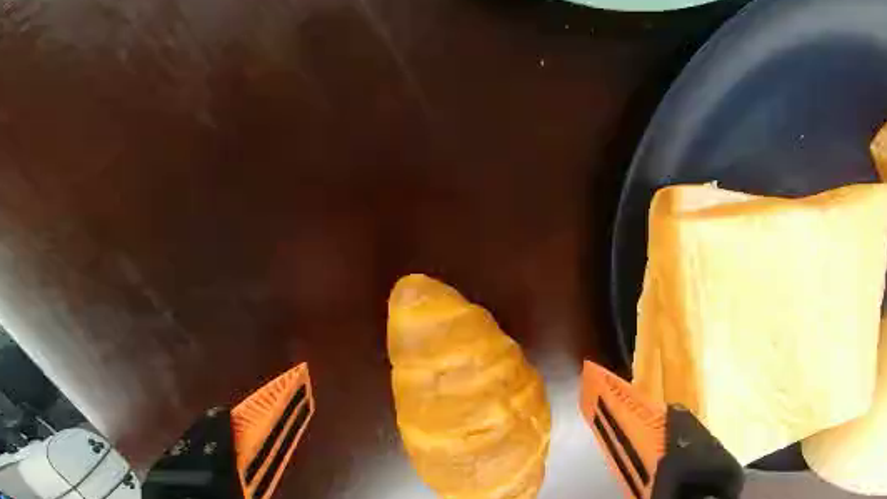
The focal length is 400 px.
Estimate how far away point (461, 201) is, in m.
0.18
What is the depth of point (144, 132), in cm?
16.0
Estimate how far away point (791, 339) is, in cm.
16.5
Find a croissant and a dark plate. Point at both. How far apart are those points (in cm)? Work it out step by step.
Croissant: pixel (469, 413), depth ≈ 15.8 cm
Dark plate: pixel (696, 117), depth ≈ 17.7 cm
Difference in the image plane ≈ 16.3 cm
Depth difference = 17.7 - 15.8 = 1.9 cm
Straight-line distance = sqrt(difference in the image plane^2 + depth difference^2) = sqrt(16.3^2 + 1.9^2) = 16.4 cm
